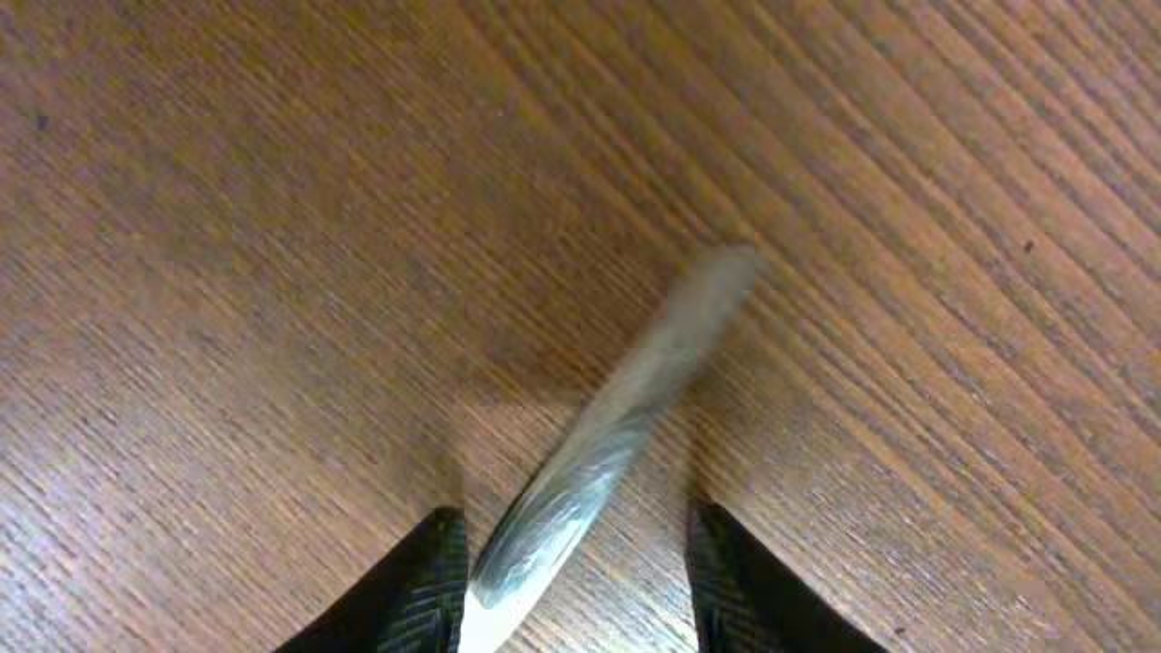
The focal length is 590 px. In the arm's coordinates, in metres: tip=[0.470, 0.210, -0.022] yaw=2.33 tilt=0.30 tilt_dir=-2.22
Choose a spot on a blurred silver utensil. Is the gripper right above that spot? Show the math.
Blurred silver utensil: pixel (635, 389)
Spot straight below the gripper: (576, 536)
Offset right in the picture ≈ 0.008 m
Offset up in the picture ≈ 0.028 m
Picture right, in the arm's axes = (cos(yaw), sin(yaw)) = (cos(2.33), sin(2.33)) = (-0.688, 0.725)
Picture up, in the arm's axes = (-sin(yaw), cos(yaw)) = (-0.725, -0.688)
Move = offset right · picture right + offset up · picture up = 0.008 · (-0.688, 0.725) + 0.028 · (-0.725, -0.688) = (-0.026, -0.013) m
Target = tip + move = (0.470, 0.210) + (-0.026, -0.013) = (0.444, 0.197) m
Length of the move = √((-0.026)² + (-0.013)²) = 0.029 m
Lined up (within 0.02 m)? 0.029 ≥ 0.02, so no
